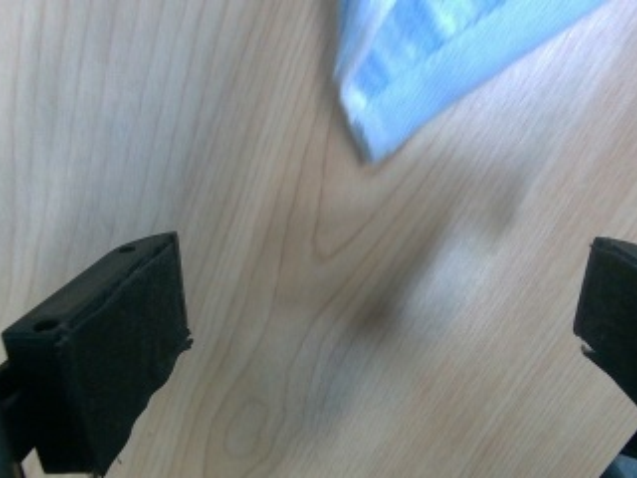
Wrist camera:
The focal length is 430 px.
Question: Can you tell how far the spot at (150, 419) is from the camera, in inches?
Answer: Around 6.0 in

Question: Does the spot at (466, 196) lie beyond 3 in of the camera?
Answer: Yes

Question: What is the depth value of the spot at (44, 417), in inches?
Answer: Around 2.4 in

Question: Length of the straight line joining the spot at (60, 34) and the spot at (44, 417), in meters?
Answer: Around 0.102 m

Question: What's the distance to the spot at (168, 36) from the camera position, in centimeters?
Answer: Around 11.7 cm

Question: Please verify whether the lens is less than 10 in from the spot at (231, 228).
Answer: Yes

